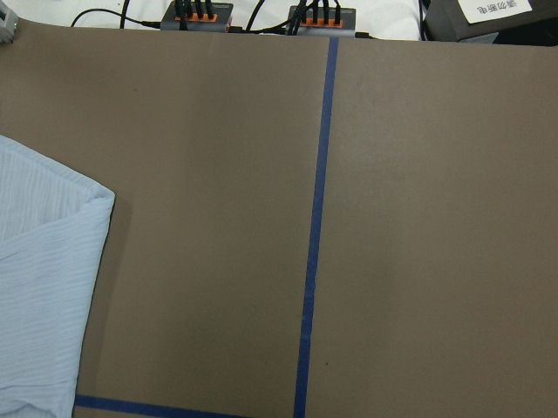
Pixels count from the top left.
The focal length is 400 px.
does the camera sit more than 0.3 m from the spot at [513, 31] yes
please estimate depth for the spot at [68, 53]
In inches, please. 18.5 in
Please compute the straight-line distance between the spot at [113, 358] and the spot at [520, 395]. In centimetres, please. 36.5 cm
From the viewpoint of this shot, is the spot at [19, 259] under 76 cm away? yes
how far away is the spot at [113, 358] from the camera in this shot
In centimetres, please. 37.7 cm
